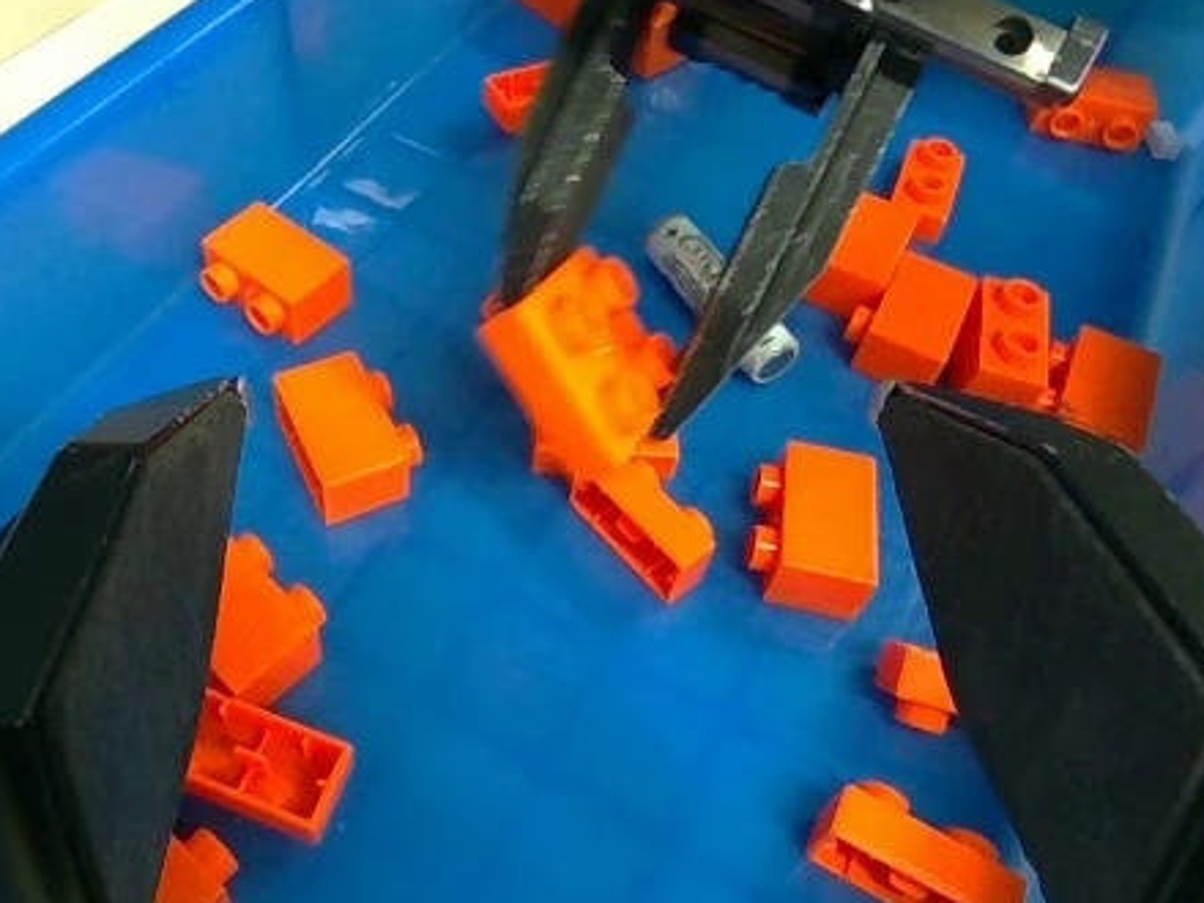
Prompt: Starting from the middle of the photo, should the arm slide left or right to touch the orange block located at (354, 455)?
Response: left

Prompt: Put a dot at the midpoint of the orange block located at (354, 455) and the battery located at (682, 250): is the orange block located at (354, 455) to the dot's right or left?
Response: left

Prompt: If a horizontal line sweeps down the photo from its top edge, which would it touch first, the orange block located at (354, 455) or the battery located at (682, 250)?
Response: the battery

Prompt: Looking from the bottom of the picture upward, is the battery located at (682, 250) seen later than the orange block located at (354, 455)?
Response: yes

